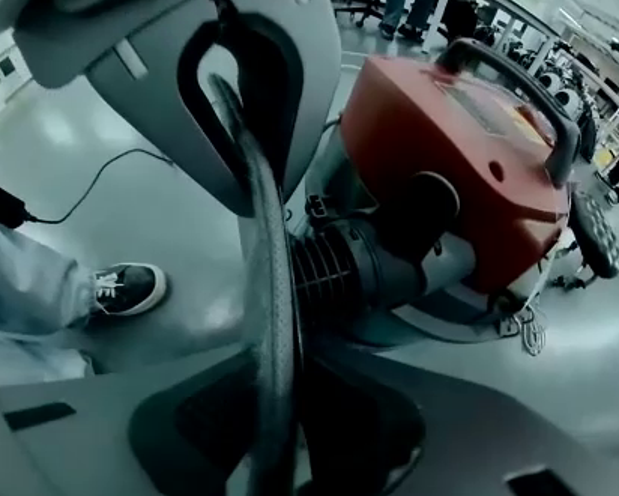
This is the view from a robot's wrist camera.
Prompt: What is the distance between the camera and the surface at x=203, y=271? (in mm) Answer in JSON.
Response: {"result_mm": 452}

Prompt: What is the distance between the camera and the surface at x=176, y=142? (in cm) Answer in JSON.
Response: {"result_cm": 6}

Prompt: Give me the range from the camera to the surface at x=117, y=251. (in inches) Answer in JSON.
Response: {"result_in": 17}

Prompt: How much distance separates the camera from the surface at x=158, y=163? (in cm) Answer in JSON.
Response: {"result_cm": 54}

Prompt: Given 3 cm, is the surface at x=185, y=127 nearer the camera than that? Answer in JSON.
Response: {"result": false}

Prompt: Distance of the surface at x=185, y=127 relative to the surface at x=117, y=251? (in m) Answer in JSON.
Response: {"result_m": 0.56}

